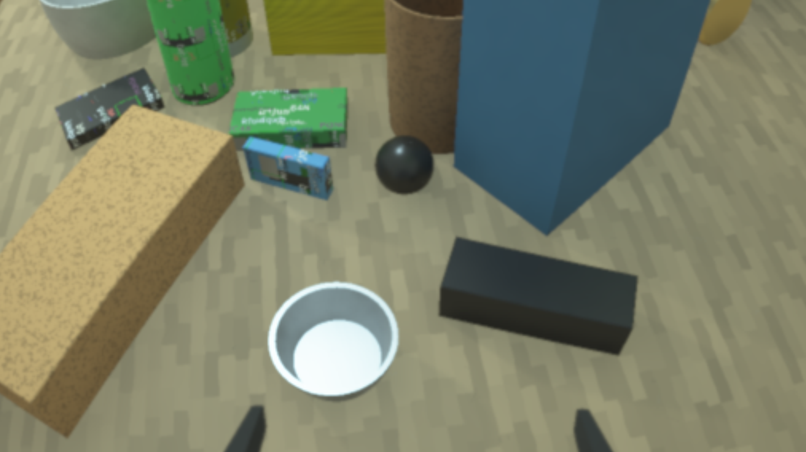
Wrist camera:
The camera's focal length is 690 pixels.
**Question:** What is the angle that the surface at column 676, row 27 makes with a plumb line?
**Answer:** 0 degrees.

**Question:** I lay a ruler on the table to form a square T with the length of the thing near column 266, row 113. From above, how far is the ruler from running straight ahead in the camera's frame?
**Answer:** 2 degrees.

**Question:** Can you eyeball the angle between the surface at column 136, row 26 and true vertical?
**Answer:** 12 degrees.

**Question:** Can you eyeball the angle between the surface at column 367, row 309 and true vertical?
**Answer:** 16 degrees.

